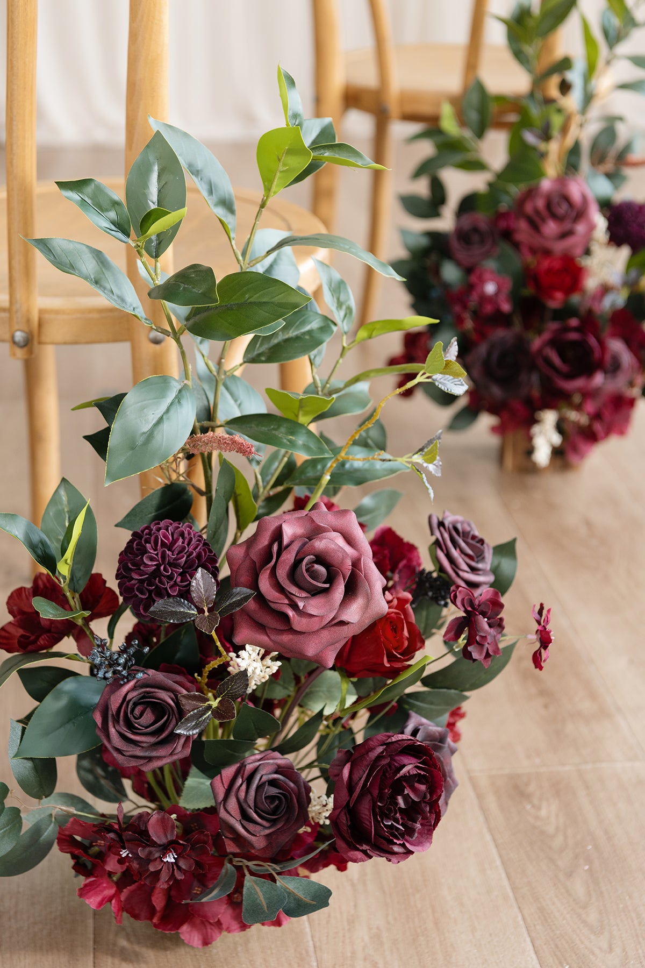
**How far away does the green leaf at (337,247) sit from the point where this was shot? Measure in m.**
0.953 metres.

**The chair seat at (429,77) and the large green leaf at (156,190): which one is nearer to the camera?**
The large green leaf.

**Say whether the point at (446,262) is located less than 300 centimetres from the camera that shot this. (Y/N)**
Y.

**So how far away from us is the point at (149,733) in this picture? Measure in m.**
0.961 metres.

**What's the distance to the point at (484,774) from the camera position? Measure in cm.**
129.4 centimetres.

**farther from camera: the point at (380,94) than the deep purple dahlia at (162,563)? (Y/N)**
Y.

